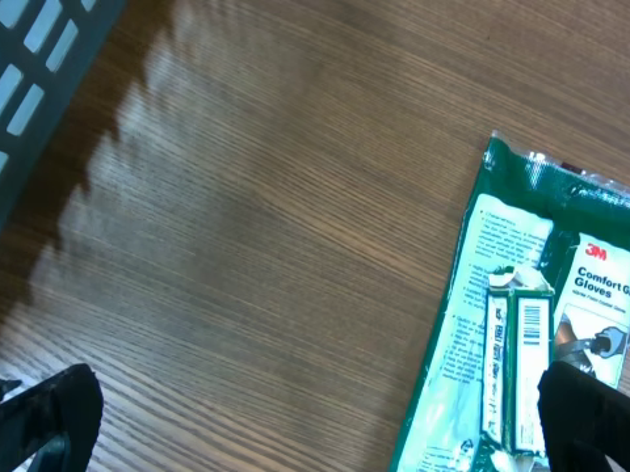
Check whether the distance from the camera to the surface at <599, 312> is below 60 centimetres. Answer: Yes.
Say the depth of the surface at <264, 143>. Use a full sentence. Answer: Seen from the camera, the surface at <264, 143> lies at a depth of 27 centimetres.
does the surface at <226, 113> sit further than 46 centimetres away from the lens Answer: No.
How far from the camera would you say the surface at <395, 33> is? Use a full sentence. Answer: The surface at <395, 33> appears at a camera distance of 28 centimetres.
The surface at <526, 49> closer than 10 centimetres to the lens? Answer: No.
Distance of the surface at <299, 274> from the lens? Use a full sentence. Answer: Along the camera's viewing axis, the surface at <299, 274> is 26 centimetres out.
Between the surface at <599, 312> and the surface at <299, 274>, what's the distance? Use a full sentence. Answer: distance from the surface at <599, 312> to the surface at <299, 274> is roughly 19 centimetres
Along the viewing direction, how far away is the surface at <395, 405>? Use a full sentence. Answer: The surface at <395, 405> sits 26 centimetres from the camera.
